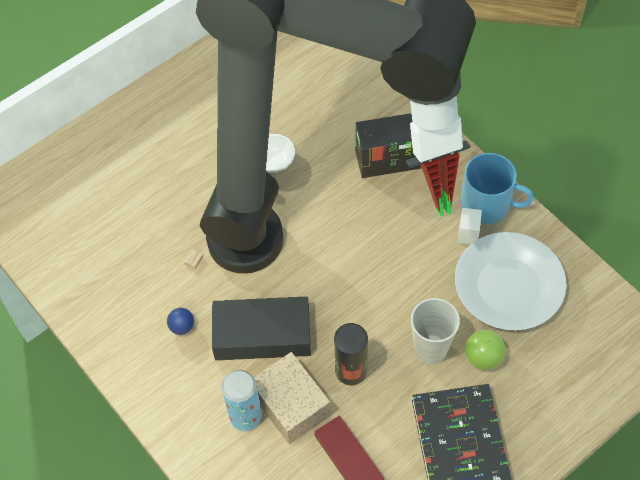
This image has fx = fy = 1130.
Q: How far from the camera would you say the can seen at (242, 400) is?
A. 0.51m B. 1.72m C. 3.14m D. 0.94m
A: B.
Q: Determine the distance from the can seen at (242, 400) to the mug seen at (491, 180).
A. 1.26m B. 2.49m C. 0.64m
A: C.
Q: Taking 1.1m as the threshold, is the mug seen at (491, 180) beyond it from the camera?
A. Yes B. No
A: A.
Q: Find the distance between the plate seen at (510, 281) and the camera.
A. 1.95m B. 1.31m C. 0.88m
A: A.
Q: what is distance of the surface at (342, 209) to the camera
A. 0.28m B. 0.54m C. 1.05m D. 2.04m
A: D.
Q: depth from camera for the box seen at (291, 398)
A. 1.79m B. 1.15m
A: A.
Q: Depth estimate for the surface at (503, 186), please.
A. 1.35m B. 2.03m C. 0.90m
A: B.
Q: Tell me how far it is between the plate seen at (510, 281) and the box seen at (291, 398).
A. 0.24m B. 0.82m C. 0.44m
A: C.
